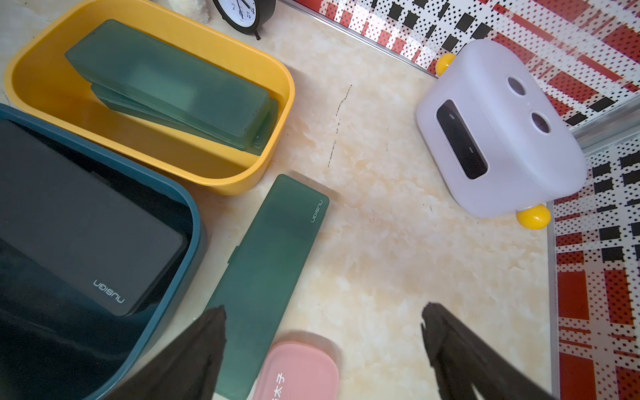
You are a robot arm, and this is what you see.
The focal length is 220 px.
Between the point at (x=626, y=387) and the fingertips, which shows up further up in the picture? the fingertips
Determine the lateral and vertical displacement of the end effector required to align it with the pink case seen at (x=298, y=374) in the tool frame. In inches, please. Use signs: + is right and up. [-1.0, -6.3]
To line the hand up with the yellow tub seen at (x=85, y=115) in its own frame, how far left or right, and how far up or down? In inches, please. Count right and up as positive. [-11.0, 2.0]
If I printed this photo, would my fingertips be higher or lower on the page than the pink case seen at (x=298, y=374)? higher
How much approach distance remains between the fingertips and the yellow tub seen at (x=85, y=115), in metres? 0.208
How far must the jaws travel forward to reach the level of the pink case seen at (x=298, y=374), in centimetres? 6.4
